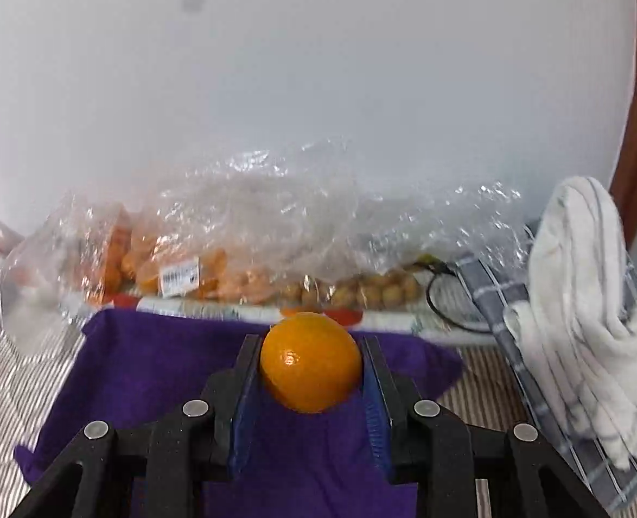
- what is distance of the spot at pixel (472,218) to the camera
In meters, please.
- Its depth is about 0.303 meters.
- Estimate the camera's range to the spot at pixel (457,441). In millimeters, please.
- That's 62 millimeters.
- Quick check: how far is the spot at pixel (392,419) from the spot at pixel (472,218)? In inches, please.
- Around 10.9 inches, point to point.
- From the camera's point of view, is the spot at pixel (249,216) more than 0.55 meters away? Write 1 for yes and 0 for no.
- 0
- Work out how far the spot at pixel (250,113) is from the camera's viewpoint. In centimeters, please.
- The spot at pixel (250,113) sits about 34.8 centimeters away.
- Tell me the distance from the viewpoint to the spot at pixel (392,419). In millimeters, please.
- That's 72 millimeters.
